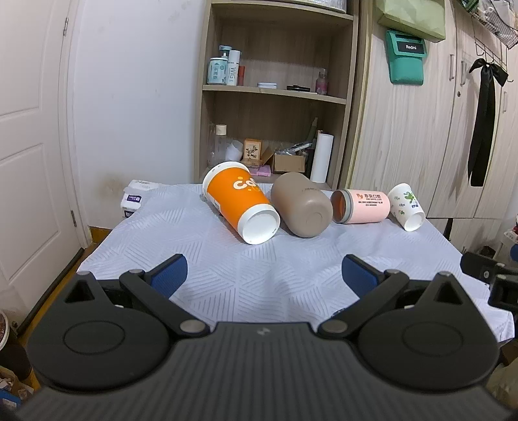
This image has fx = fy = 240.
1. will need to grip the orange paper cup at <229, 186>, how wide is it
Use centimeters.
6.6 centimeters
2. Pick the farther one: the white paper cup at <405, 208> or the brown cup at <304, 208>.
the white paper cup
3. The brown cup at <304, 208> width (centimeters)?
7.0 centimeters
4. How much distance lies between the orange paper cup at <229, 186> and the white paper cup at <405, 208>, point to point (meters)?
0.331 meters
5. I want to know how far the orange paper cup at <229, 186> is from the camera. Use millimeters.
358 millimeters
